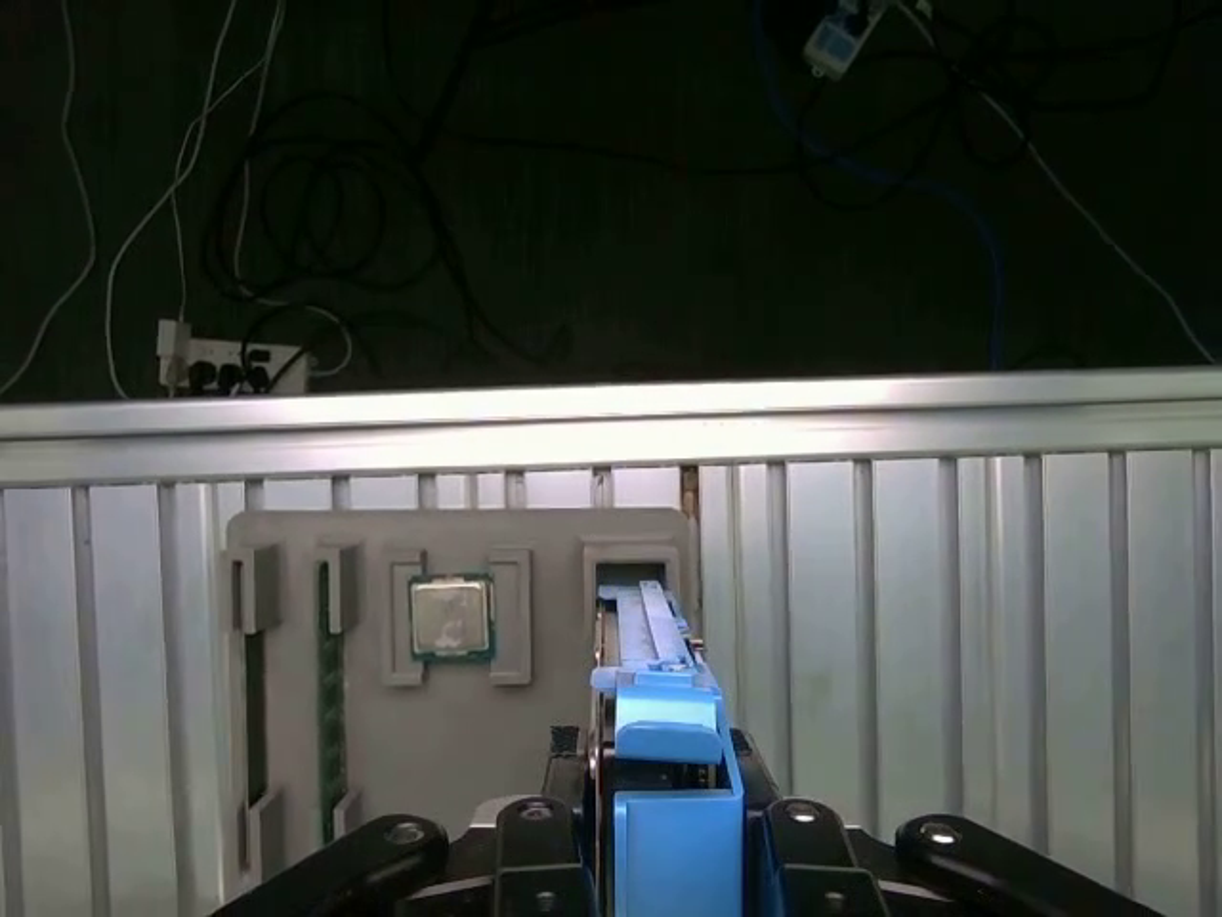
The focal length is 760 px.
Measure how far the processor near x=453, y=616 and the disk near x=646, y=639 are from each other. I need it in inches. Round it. 6
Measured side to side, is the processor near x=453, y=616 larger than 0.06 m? nope
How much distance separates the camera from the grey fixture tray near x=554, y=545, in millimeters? 337
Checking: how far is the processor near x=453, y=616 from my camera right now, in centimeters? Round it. 32
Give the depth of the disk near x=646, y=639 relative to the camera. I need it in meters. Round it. 0.19
